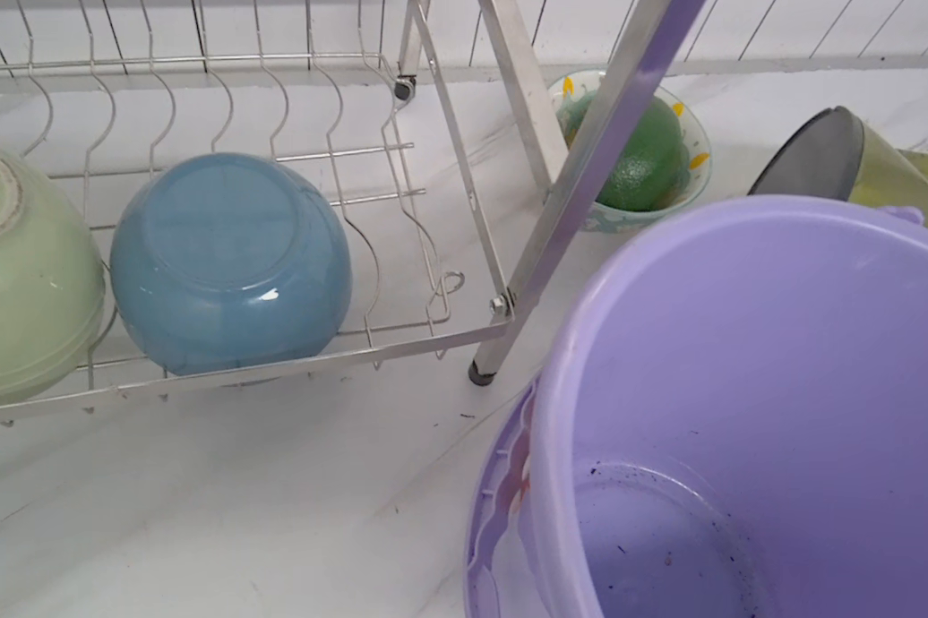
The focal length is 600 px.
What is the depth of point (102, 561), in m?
0.291
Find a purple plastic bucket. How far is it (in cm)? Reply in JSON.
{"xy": [836, 493], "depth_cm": 27.0}
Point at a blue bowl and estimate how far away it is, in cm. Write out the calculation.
Position in the image: (232, 284)
Edges: (111, 276), (346, 244)
Apparent size = √((346 - 111)² + (276 - 244)²) = 237 px
True size ≈ 10.6 cm
Distance = focal length · true size / apparent size = 600 · 10.6 / 237 = 26.8 cm
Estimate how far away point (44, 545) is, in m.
0.290
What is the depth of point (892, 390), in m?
0.233
